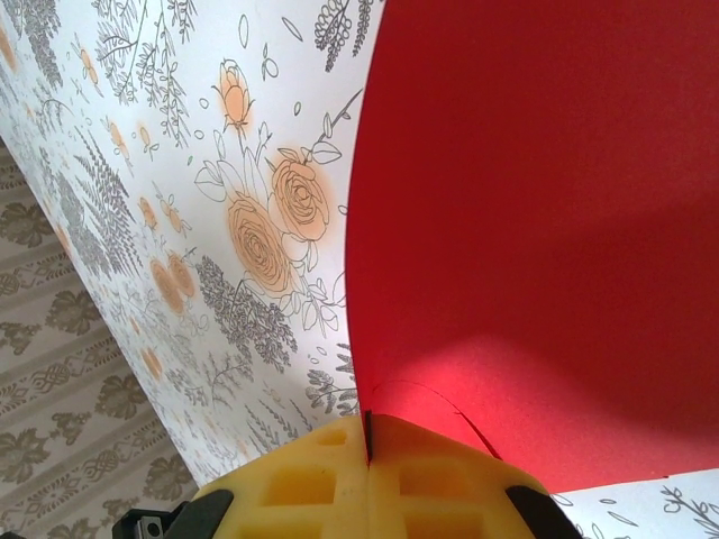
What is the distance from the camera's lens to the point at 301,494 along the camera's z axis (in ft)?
0.23

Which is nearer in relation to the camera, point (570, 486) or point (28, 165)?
point (570, 486)

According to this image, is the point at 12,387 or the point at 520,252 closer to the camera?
the point at 520,252

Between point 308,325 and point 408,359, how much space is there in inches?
2.42

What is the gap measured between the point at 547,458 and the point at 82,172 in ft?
1.16

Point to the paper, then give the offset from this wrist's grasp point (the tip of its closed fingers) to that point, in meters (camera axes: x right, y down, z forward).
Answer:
[540,226], offset (0.032, -0.043, -0.013)

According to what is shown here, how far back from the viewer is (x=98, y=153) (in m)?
0.27

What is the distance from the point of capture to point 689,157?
0.06 m

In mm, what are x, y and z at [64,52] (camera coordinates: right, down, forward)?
(-163, -119, 238)

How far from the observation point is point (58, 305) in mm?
621

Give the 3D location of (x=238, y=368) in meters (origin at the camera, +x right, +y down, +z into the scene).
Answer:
(-0.070, 0.057, 0.249)

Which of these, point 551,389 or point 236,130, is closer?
point 551,389

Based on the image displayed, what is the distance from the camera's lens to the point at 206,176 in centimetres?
17.6

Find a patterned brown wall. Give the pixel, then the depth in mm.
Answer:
[67, 394], 605 mm

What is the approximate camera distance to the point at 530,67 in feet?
0.23

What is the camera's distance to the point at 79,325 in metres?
0.63

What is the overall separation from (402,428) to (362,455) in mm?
13

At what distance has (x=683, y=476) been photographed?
8.3cm

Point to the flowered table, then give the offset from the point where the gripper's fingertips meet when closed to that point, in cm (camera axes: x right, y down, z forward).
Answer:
[258,226], offset (-3.9, -5.1, 6.9)

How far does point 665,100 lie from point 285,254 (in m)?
0.12
